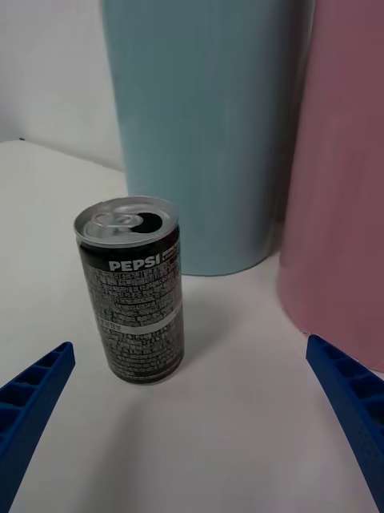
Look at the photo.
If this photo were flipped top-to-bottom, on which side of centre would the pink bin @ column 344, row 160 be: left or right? right
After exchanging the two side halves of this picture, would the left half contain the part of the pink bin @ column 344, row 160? yes
